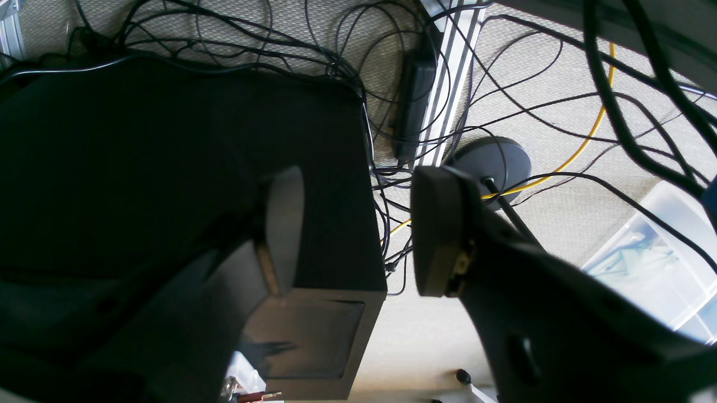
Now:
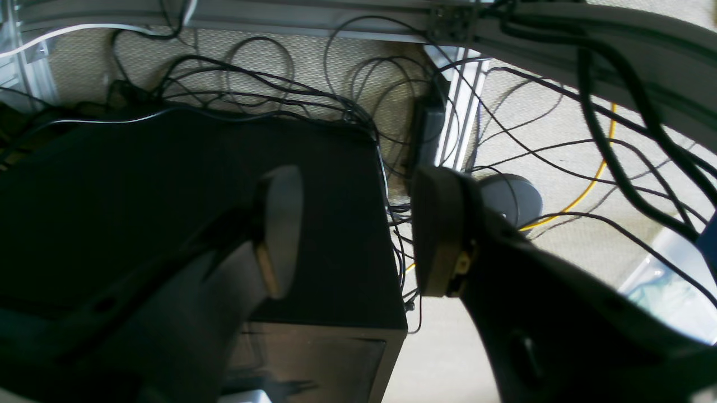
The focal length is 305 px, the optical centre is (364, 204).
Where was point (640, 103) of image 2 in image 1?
[649, 48]
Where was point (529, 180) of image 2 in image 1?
[520, 144]
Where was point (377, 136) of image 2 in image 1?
[363, 94]
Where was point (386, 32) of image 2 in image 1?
out of view
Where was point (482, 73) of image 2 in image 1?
[477, 23]
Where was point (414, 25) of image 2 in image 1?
out of view
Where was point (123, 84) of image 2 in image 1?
[83, 31]
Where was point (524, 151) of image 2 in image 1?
[518, 110]
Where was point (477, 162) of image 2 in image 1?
[468, 123]
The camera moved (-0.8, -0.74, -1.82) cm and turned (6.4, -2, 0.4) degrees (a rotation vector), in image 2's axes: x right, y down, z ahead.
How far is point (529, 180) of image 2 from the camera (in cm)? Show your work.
In image 1: (520, 144)
Lens distortion: small
With the camera's turn undone = (520, 144) rotated by (-6.4, 2, -0.4) degrees = (531, 177)
Parallax in y = 177 - 180 = -3 px, too small to triangulate
Depth by eye: about 71.8 cm
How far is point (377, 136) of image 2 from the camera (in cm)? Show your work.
In image 1: (363, 94)
Lens distortion: small
With the camera's turn undone = (363, 94) rotated by (-6.4, 2, -0.4) degrees = (373, 131)
Parallax in y = 131 - 136 = -5 px, too small to triangulate
Depth by eye: about 62.5 cm
